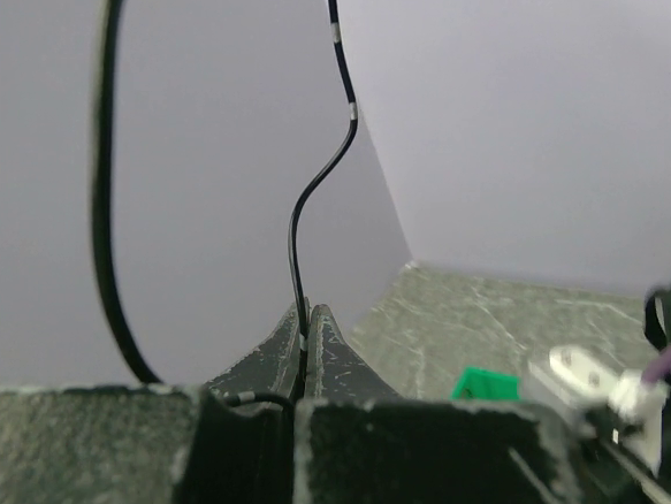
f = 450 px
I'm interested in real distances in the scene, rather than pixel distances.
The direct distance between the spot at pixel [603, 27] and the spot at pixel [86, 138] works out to 30.0 in.
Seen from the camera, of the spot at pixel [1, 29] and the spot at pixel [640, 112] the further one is the spot at pixel [640, 112].
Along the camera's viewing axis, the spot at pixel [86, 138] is 24.5 in out.
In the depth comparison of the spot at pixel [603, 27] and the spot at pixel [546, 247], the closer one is the spot at pixel [603, 27].
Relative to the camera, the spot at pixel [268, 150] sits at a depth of 33.5 in.
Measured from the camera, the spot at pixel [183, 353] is 29.9 in away.
